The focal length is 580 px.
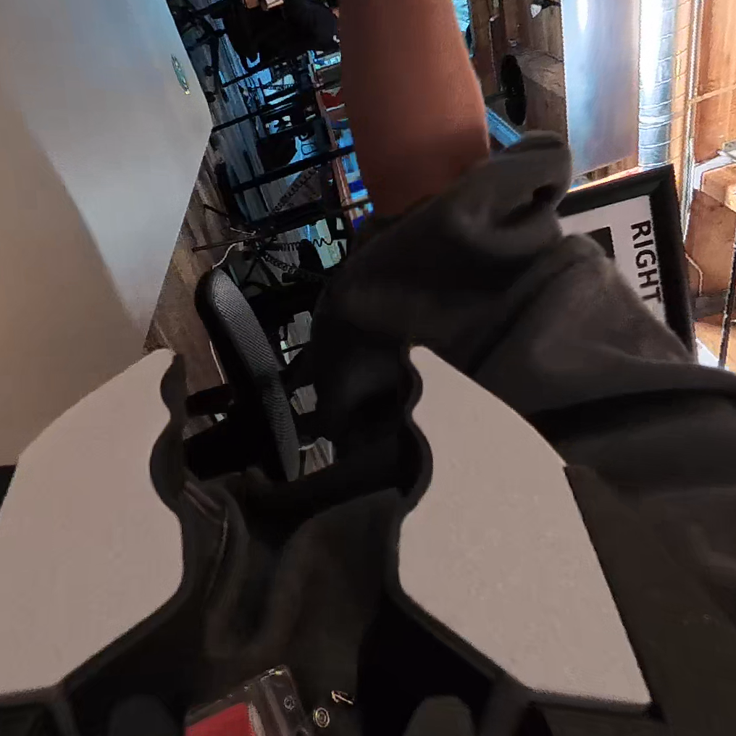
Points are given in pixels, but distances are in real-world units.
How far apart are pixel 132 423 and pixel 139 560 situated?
0.102 ft

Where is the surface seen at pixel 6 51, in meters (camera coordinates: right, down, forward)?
(-0.155, -0.134, 0.236)

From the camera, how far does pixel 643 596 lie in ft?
0.244

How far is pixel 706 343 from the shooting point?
4607 mm

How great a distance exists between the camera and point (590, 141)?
14.707 feet

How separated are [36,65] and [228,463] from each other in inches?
13.91

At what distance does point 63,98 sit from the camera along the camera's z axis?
0.279 metres

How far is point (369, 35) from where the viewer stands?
1.062 feet

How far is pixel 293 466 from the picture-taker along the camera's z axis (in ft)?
1.689

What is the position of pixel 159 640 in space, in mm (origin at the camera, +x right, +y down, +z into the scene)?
(-25, 32, 64)

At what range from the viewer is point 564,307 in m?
0.341

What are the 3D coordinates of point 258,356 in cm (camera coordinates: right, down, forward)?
(-9.8, -0.8, 48.7)

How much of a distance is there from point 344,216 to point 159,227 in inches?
119.93

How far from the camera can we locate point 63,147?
10.36 inches

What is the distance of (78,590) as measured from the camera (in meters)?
0.066
